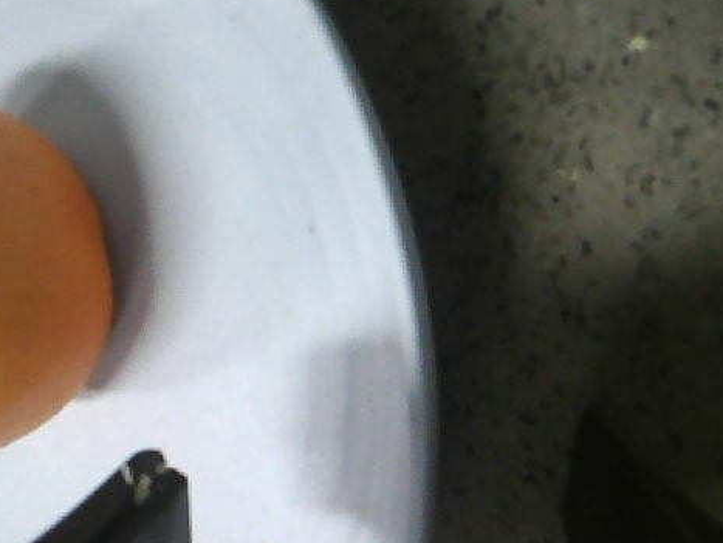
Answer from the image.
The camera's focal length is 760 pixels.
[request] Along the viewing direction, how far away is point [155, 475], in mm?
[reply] Around 101 millimetres.
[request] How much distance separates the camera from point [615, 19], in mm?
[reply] 118 millimetres, roughly.
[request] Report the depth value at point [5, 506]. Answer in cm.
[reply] Roughly 21 centimetres from the viewpoint.
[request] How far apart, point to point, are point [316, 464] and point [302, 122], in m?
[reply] The distance is about 0.07 metres.
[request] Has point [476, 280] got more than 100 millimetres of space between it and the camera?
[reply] Yes.
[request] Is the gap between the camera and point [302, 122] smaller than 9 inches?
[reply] Yes.
